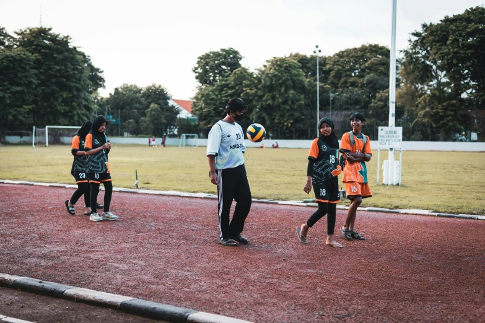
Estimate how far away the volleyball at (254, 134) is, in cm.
752.3
